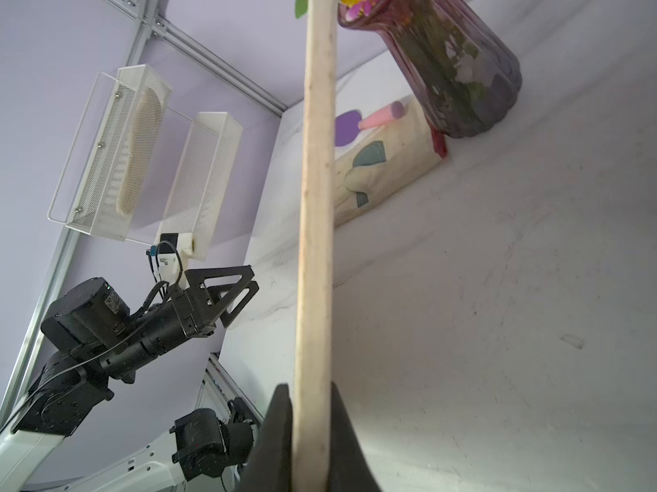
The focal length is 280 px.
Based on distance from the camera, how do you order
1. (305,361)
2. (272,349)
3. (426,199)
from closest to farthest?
(305,361) < (426,199) < (272,349)

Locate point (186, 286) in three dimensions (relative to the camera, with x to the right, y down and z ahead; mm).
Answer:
(-188, 49, 348)

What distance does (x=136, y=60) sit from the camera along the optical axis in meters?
0.593

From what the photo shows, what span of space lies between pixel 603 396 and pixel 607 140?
21.1 centimetres

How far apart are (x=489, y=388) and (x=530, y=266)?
0.122 metres

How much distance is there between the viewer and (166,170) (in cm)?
65.6

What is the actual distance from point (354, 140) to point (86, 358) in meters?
0.520

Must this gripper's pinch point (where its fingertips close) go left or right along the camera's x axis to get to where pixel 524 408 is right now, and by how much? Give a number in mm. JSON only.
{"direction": "right", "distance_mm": 187}

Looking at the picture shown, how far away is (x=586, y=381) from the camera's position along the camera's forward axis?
253 millimetres

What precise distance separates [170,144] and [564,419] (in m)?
0.815

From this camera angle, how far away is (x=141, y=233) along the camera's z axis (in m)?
0.630

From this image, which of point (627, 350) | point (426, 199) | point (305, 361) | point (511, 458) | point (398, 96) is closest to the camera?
point (305, 361)

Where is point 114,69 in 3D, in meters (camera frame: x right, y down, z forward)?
(-0.487, -0.375, 0.574)

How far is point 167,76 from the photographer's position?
2.138ft

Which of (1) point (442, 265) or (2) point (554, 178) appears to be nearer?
(2) point (554, 178)

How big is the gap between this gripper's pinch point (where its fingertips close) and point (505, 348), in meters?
0.276

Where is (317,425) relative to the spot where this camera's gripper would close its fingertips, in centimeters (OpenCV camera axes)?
(0.6, -1.1, -3.3)

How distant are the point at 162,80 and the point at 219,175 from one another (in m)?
0.206

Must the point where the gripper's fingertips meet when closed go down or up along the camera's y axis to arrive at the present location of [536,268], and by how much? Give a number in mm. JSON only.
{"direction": "up", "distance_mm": 28}

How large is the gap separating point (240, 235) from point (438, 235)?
23.70 inches

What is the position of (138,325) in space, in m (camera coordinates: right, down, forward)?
(-0.238, 0.093, 0.325)

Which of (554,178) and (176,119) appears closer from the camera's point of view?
(554,178)

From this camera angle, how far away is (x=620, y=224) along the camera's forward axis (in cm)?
26.2

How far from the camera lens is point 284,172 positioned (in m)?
0.730

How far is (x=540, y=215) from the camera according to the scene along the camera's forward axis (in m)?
0.304

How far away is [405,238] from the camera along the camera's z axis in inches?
16.14

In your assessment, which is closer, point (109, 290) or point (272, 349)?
point (109, 290)
